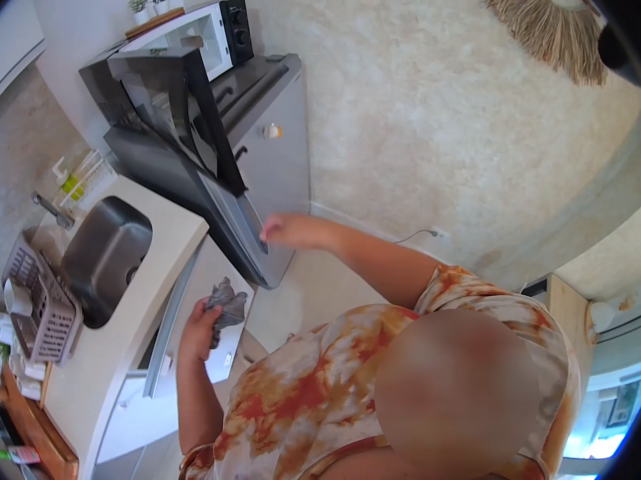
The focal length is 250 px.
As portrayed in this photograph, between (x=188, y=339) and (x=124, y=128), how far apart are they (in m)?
0.609

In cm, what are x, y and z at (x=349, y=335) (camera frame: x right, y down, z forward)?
(3.3, 10.5, 25.6)

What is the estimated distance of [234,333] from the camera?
107.3 centimetres

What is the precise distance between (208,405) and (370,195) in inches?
45.70

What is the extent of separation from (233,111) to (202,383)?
570 mm

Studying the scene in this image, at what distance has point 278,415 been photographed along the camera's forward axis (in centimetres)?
20.1

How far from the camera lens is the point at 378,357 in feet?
0.697

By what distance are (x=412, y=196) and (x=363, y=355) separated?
1030 mm

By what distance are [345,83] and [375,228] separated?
87.1cm

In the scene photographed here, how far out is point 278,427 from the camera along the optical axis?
0.189m

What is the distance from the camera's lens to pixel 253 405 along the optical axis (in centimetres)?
22.0

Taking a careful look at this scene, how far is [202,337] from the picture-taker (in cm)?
35.7

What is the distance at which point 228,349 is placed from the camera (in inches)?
39.79

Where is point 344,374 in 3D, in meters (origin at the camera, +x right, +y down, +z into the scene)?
(0.026, 0.131, 0.214)

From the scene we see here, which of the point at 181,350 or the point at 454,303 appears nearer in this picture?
the point at 454,303

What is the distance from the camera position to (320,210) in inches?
61.97

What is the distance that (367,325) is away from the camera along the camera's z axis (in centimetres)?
25.3

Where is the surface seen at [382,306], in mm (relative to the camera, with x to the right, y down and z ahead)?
(75, 79, 281)

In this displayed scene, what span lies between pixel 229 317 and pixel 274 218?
20.7 cm
